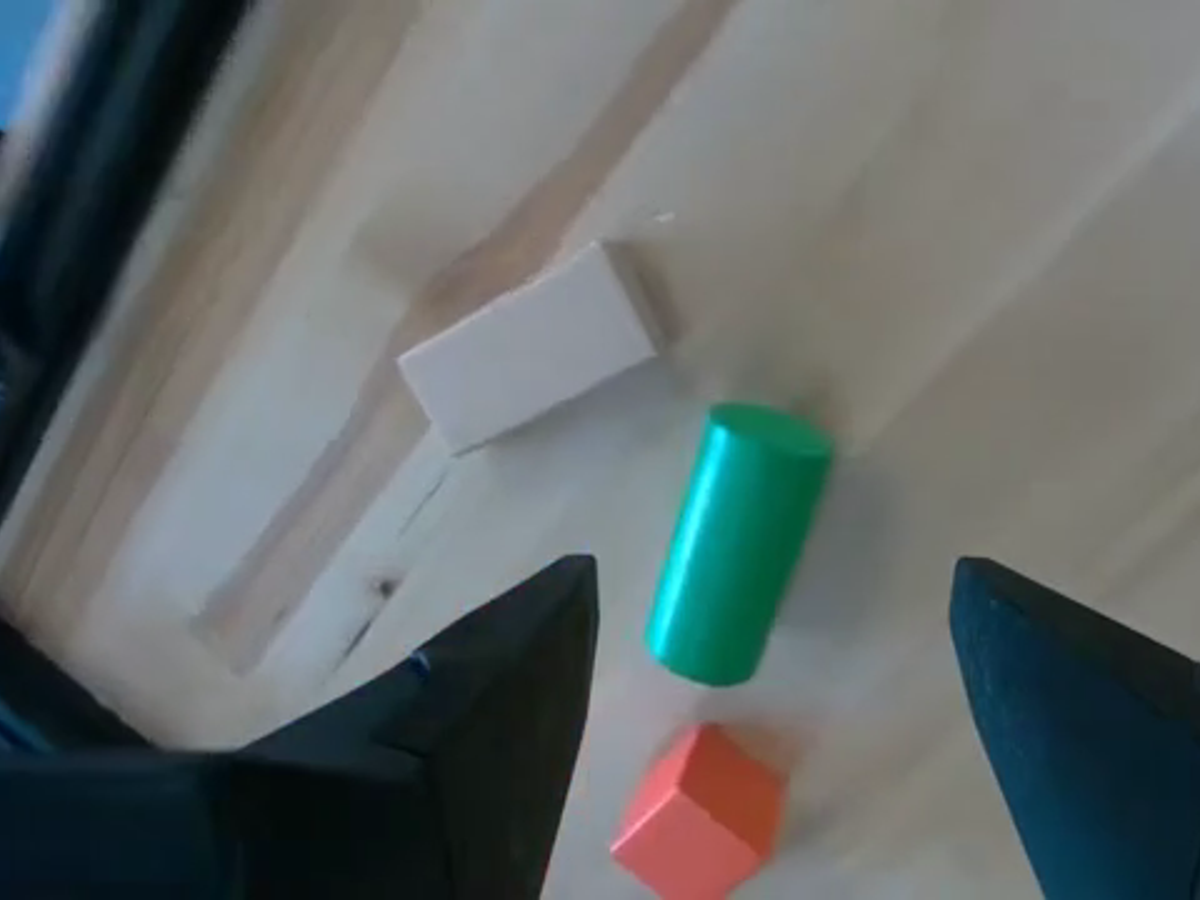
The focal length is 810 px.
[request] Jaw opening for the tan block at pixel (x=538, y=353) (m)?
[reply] Just about 0.029 metres.
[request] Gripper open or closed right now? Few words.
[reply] It's open
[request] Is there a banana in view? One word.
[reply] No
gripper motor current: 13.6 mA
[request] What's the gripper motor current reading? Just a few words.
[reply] 13.6 mA
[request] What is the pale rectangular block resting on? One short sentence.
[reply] The pale block is resting on a wooden surface.
